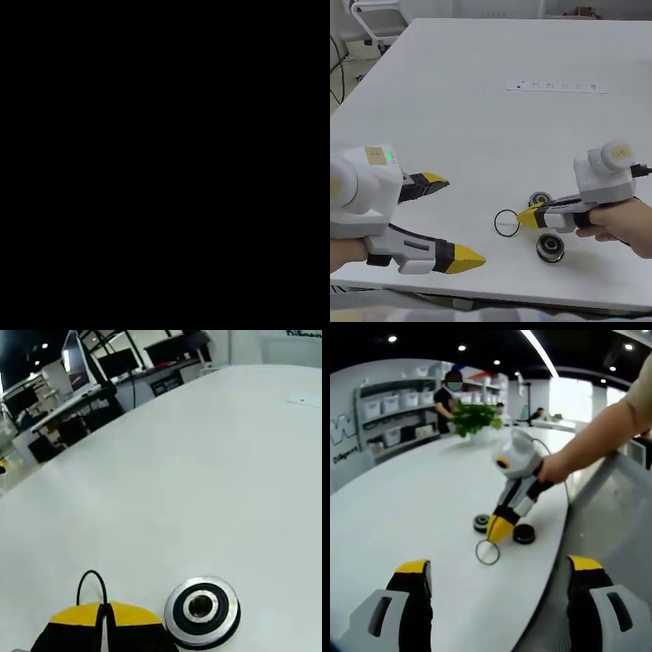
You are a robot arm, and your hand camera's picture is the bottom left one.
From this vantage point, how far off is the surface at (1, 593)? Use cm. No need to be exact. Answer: 15 centimetres
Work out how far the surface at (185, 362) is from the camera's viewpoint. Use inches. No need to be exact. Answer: 74 inches
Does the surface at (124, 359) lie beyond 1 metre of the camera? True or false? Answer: True
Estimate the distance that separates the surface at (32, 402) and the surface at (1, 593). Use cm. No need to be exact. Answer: 355 centimetres
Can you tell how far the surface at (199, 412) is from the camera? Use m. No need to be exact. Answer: 0.40 metres
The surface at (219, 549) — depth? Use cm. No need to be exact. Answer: 15 centimetres
